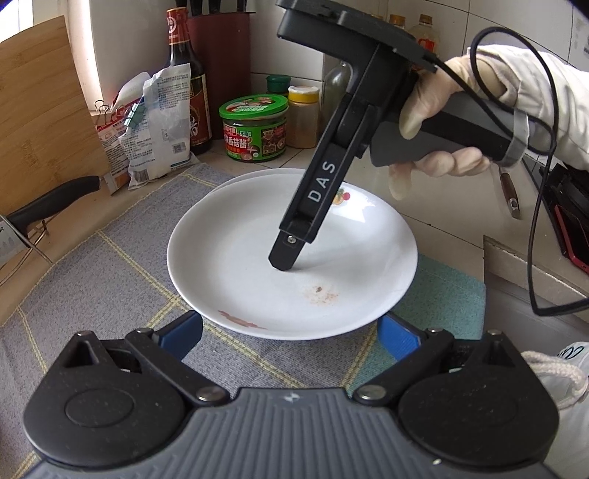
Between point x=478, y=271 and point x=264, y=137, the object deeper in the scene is point x=264, y=137.
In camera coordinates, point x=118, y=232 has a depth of 27.7 centimetres.
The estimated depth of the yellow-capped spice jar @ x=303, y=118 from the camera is 38.7 centimetres.
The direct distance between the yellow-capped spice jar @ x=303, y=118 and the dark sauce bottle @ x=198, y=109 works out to 15.9 centimetres.
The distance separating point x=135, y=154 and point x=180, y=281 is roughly 26.2 centimetres.
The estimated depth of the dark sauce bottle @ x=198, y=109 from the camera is 35.4 centimetres.
